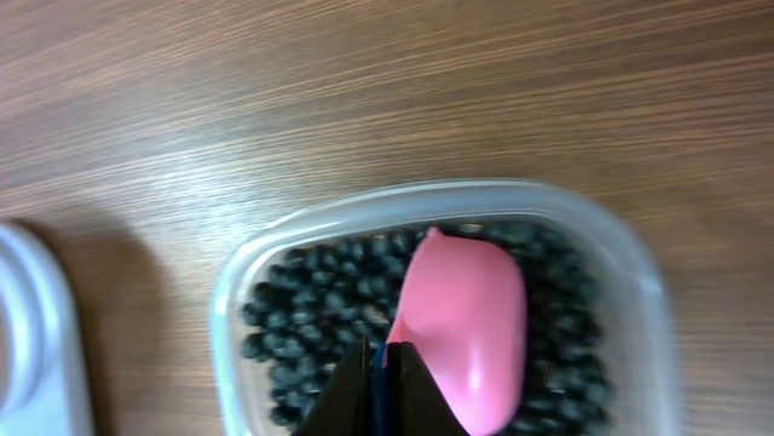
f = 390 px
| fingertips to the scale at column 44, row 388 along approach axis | 11.5 cm |
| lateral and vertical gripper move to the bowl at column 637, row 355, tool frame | right 11.7 cm, down 6.1 cm |
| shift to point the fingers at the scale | left 22.6 cm, down 14.0 cm |
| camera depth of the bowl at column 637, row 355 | 17.8 cm |
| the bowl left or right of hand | right |
